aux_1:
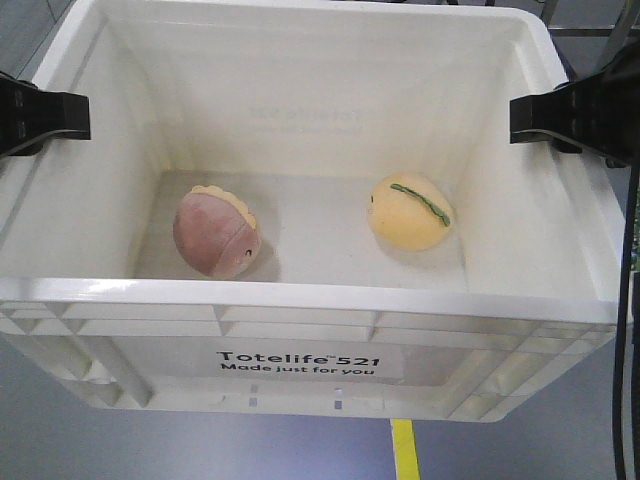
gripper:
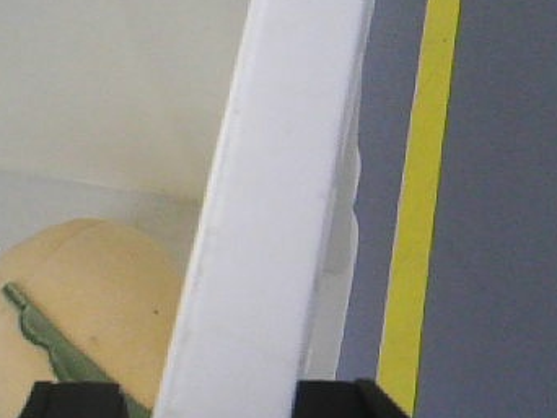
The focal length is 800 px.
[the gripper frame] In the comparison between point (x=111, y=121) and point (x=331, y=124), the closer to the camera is point (x=331, y=124).
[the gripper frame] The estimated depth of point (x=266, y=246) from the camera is 106 millimetres.
